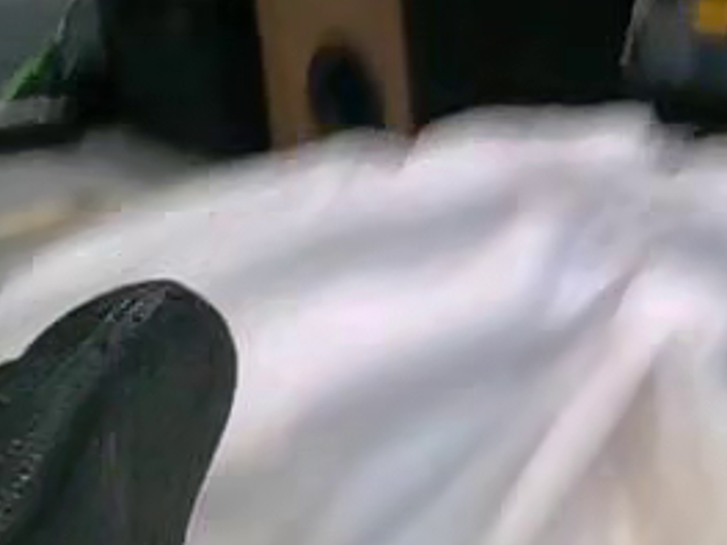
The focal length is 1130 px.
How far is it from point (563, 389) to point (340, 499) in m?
0.043

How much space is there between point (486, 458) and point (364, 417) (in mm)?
21

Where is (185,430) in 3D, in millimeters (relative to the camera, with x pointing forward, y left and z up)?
(95, 15, -13)

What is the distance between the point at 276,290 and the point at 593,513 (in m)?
0.068

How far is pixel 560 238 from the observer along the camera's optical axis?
21.8 cm

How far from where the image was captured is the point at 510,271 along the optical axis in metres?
0.210

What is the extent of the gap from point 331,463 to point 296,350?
2.2cm

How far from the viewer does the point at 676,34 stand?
1.153 meters

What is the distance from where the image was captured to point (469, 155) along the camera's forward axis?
0.787 feet

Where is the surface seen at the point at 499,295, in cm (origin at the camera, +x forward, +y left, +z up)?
(20.5, -2.5, -0.4)

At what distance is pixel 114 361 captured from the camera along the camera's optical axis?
8.5 cm

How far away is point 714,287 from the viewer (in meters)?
0.212

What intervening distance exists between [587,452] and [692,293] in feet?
0.161

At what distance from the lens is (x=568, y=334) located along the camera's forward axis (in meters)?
0.198

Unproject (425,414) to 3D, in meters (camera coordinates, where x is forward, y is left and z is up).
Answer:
(0.188, -0.010, -0.024)

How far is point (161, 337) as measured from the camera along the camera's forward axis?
92 millimetres

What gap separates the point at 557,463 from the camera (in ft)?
0.585
